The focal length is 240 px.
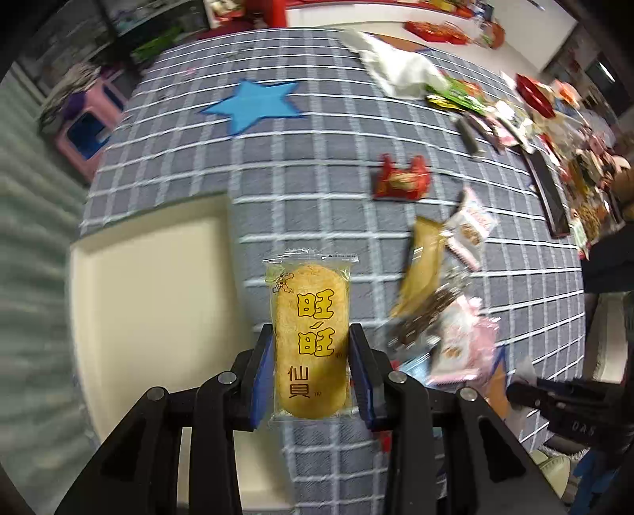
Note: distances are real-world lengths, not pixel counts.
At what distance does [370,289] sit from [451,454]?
15.9 centimetres

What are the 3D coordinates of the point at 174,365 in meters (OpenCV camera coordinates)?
(-0.123, 0.085, 0.180)

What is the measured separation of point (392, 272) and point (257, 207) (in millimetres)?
134

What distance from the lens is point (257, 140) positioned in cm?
22.5

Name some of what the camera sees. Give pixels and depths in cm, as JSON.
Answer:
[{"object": "red packet", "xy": [402, 180], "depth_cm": 20.4}, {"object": "white-pink packet", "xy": [472, 222], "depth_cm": 21.9}, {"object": "tan packet", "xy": [422, 266], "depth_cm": 20.5}, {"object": "yellow rice cracker packet", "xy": [311, 337], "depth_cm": 10.5}, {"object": "cream tray", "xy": [159, 285], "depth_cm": 19.3}, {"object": "white cloth", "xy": [396, 67], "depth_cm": 23.8}]

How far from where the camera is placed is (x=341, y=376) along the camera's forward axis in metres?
0.104

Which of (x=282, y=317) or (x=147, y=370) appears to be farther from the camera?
(x=147, y=370)

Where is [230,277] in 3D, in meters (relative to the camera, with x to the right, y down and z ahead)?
(-0.069, 0.007, 0.197)

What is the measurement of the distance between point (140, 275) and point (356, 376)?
0.215 m

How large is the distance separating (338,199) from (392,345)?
0.452 ft

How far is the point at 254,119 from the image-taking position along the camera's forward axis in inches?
9.10

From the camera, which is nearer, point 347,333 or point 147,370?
point 347,333

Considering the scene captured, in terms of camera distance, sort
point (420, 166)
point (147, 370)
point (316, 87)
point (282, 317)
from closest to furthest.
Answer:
1. point (282, 317)
2. point (147, 370)
3. point (420, 166)
4. point (316, 87)

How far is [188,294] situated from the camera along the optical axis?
19.2 cm

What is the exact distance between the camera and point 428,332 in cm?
19.2

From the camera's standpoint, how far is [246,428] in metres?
0.060

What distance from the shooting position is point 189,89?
24.2 centimetres

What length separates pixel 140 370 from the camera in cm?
17.6
